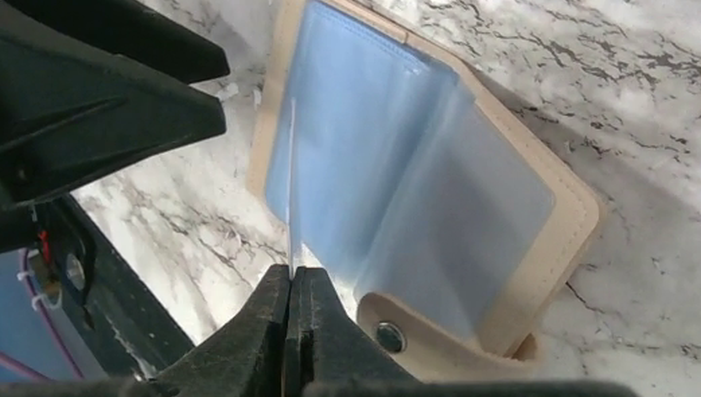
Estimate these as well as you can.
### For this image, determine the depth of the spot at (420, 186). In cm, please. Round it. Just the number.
20

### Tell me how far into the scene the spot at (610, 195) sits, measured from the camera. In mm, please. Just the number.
169

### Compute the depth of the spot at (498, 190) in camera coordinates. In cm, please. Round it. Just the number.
18

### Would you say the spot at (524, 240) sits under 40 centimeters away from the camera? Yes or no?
yes

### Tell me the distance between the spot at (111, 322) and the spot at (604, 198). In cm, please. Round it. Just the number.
38

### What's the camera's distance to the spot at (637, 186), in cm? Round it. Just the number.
16

